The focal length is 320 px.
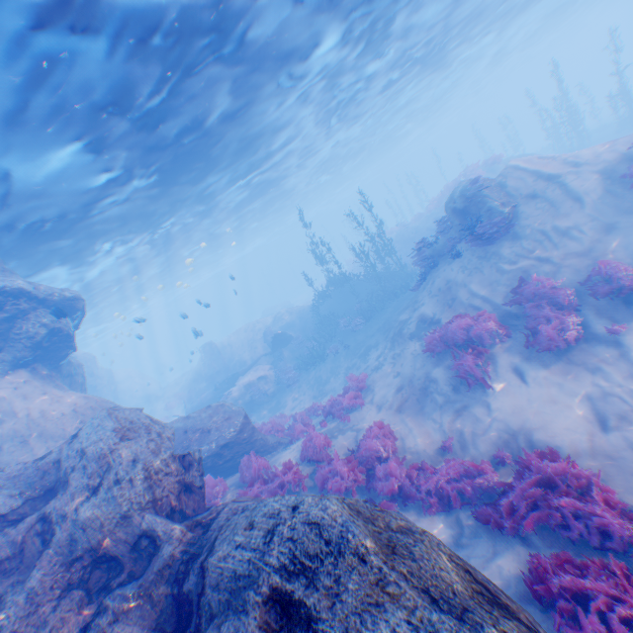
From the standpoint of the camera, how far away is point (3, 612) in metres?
4.78

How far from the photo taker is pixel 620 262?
8828 mm

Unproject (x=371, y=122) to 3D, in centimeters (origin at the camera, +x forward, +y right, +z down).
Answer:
(2941, 510, -1806)

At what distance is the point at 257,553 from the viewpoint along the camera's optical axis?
3.59 m

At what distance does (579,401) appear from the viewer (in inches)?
301

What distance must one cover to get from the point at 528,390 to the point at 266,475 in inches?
299

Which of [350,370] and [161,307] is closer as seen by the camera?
[350,370]

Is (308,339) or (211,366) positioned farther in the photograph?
(211,366)

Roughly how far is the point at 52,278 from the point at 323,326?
1769 cm

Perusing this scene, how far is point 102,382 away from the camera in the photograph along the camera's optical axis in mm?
28641

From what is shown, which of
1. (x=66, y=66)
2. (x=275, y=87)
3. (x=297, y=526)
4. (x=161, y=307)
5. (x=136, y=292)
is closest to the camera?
(x=297, y=526)

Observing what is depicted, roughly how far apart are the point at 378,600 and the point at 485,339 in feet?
28.9

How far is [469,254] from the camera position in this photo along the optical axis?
13.2 metres

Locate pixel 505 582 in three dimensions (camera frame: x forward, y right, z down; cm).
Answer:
(487, 291, 408)

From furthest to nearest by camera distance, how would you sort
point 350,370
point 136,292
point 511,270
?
point 136,292
point 350,370
point 511,270

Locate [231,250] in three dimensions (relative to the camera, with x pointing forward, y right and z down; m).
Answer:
(53.06, -14.18, -11.03)

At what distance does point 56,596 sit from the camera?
16.4 ft

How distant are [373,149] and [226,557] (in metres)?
48.5

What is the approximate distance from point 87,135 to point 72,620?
12168mm

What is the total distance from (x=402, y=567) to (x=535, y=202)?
43.7 ft

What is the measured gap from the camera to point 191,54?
9562 millimetres

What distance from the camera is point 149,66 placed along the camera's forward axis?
29.8 ft

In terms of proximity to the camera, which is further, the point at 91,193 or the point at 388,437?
the point at 91,193
